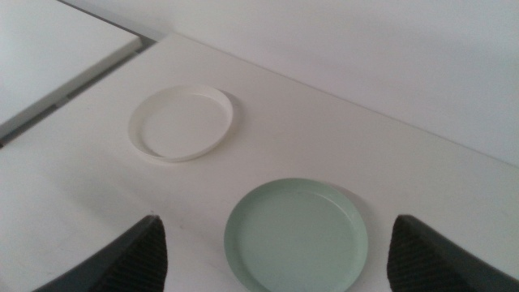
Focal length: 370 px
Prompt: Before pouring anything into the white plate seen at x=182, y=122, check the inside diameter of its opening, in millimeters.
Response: 167

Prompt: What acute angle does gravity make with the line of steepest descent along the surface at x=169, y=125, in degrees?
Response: 90

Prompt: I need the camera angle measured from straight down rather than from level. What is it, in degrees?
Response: 41

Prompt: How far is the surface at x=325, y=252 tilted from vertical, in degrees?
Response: 90

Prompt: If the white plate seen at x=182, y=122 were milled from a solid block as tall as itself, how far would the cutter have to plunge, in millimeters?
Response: 13

